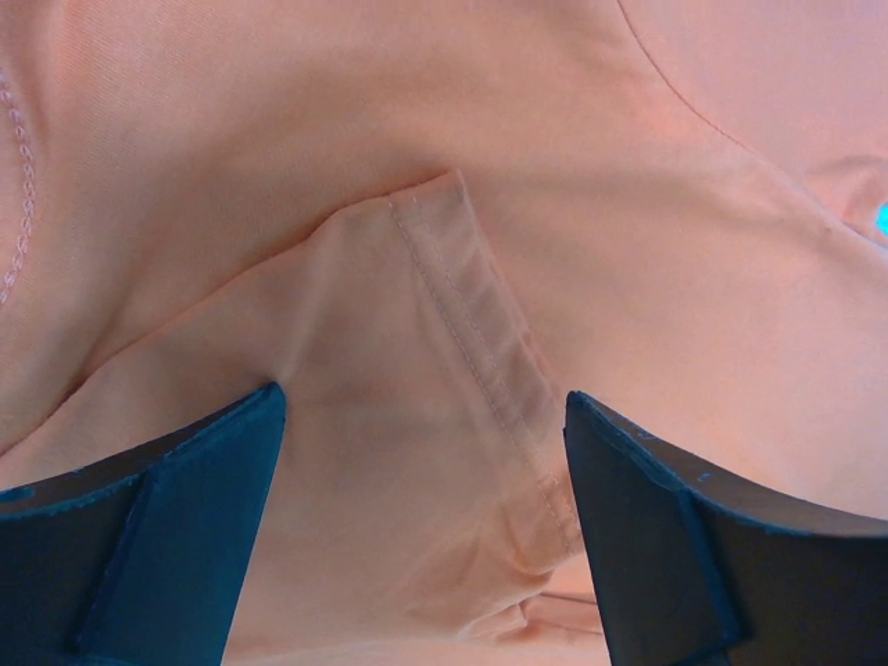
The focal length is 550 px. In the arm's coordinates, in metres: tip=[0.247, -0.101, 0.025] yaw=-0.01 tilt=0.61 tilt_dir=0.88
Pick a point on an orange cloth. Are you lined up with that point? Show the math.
Orange cloth: pixel (436, 215)
Going straight down, the gripper lands at: (401, 376)
Error right in the picture ~ 0.012 m
Error up in the picture ~ 0.047 m
Picture right, in the arm's axes = (cos(yaw), sin(yaw)) = (cos(-0.01), sin(-0.01)) = (1.000, -0.010)
Picture up, in the arm's axes = (-sin(yaw), cos(yaw)) = (0.010, 1.000)
Move = error right * picture right + error up * picture up = 0.012 * (1.000, -0.010) + 0.047 * (0.010, 1.000) = (0.012, 0.047) m
Goal = tip + move = (0.247, -0.101) + (0.012, 0.047) = (0.259, -0.054) m
Distance to move = sqrt(0.012**2 + 0.047**2) = 0.049 m
Lined up (within 0.02 m)? 0.049 >= 0.02, so no
